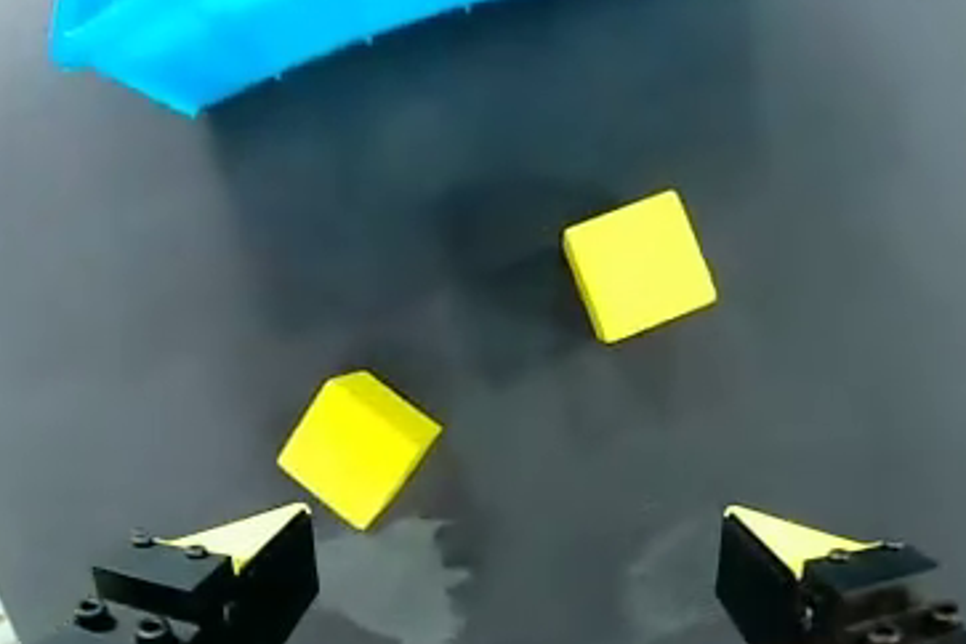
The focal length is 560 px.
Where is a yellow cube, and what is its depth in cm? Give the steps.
Pixel: (640, 272)
Edge pixels: (581, 289), (695, 244)
Apparent size = sqrt((695 - 581)**2 + (289 - 244)**2) = 123 px
Actual size ~ 3.1 cm
Distance = focal length * actual size / apparent size = 560 * 3.1 / 123 = 14.1 cm
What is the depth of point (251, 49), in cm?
14.7
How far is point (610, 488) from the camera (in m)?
0.164
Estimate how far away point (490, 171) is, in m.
0.169
